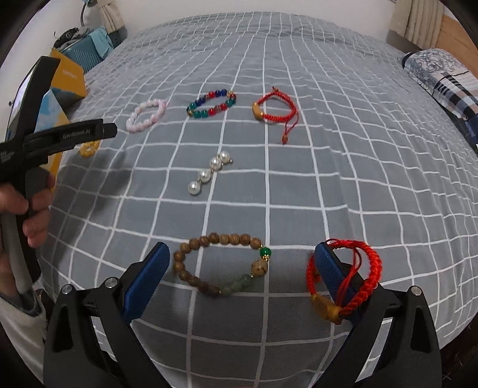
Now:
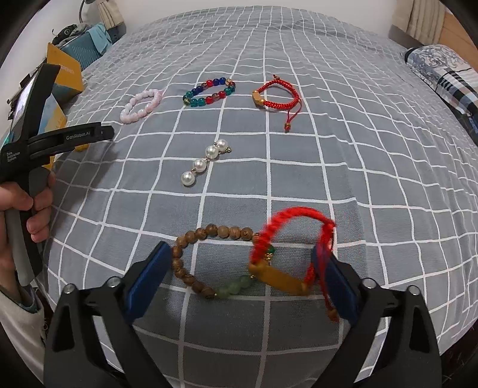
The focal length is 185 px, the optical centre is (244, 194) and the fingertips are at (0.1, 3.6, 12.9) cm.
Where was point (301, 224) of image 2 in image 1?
[296, 229]
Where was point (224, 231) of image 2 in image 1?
[225, 238]
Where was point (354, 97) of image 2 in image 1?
[349, 107]
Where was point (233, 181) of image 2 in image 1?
[235, 190]
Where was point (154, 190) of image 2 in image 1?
[162, 198]
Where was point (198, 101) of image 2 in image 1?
[201, 113]
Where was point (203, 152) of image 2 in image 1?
[207, 163]
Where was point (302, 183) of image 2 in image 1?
[297, 192]
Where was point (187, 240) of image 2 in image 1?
[190, 246]
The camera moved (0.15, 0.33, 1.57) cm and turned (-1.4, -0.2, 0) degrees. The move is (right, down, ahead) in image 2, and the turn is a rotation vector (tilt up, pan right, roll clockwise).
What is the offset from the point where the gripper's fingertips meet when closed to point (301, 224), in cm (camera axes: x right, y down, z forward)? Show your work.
Match in image 1: (296, 229)
Lens distortion: small
Corrected for the turn = (296, 229) rotated by (1.4, 0.2, 0) degrees = (296, 224)
Shift in x = 296 - 301 = -5 px, too small to triangulate
Depth by eye: about 12.4 cm
Right of the camera: about 4.0 cm
Down from the camera: about 2.1 cm
From the fingertips = (right, down, depth) - fingertips = (4.0, 2.1, 12.4) - (0.1, 3.6, 12.9) = (3.9, -1.5, -0.5) cm
Between the fingers? maybe
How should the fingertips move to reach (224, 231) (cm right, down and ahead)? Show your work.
Match in image 1: (225, 238)
Lens distortion: small
Corrected for the turn = (225, 238) rotated by (1.4, 0.2, 0) degrees = (226, 233)
Shift in x = 226 - 224 = 2 px, too small to triangulate
Depth by eye: about 12.0 cm
Right of the camera = (x - centre x) * depth / focal length = (224 - 244) * 12.0 / 185 = -1.3 cm
Down from the camera = (y - centre y) * depth / focal length = (231 - 194) * 12.0 / 185 = 2.4 cm
From the fingertips = (right, down, depth) - fingertips = (-1.3, 2.4, 12.0) - (0.1, 3.6, 12.9) = (-1.4, -1.2, -0.9) cm
Between the fingers? maybe
